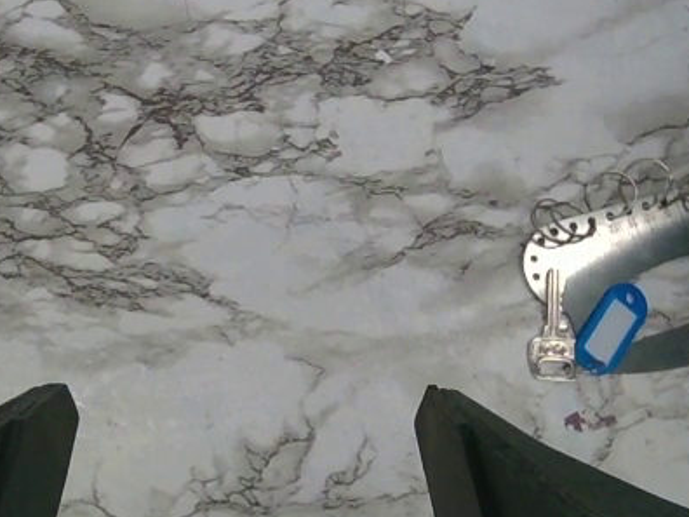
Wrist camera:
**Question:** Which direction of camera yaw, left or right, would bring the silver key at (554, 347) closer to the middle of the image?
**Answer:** right

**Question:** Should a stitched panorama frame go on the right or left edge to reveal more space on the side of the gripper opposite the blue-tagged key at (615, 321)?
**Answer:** left

